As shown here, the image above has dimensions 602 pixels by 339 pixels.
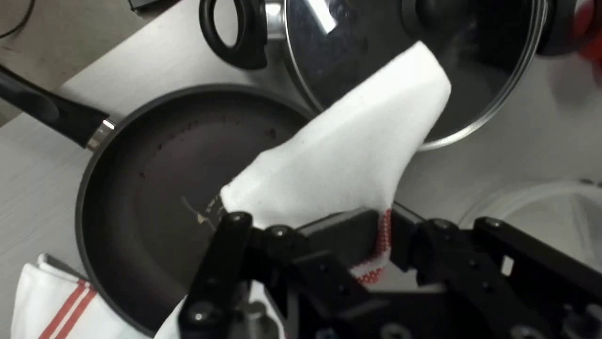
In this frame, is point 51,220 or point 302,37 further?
point 51,220

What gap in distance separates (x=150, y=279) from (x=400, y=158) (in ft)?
1.284

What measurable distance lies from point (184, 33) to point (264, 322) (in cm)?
37.4

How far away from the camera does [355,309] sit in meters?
0.081

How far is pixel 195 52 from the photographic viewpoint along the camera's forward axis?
390mm

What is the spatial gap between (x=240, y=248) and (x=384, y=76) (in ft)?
0.308

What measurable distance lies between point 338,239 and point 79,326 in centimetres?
46.5

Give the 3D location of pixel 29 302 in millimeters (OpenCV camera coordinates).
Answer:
(-334, 162, 425)

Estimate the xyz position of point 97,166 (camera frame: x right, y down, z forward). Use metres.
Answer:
(-0.209, -0.004, 0.355)

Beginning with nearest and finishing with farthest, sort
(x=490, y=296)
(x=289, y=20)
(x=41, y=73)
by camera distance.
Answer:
(x=490, y=296)
(x=289, y=20)
(x=41, y=73)

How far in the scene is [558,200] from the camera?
1.507 feet

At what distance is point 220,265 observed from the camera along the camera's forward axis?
10.0 centimetres

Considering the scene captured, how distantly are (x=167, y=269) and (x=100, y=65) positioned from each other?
0.827 ft

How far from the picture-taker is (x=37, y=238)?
413mm

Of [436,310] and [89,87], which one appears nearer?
[436,310]

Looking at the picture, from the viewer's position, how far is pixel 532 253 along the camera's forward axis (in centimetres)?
11.0

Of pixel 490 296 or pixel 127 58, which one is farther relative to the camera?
pixel 127 58

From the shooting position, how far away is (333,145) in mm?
151

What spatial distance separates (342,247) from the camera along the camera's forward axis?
12.7cm

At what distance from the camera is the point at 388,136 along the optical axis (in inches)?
5.86

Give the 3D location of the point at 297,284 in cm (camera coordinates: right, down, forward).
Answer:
(-0.1, 3.1, 9.4)

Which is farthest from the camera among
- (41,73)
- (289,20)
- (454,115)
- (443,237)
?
(41,73)

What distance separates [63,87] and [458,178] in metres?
0.495
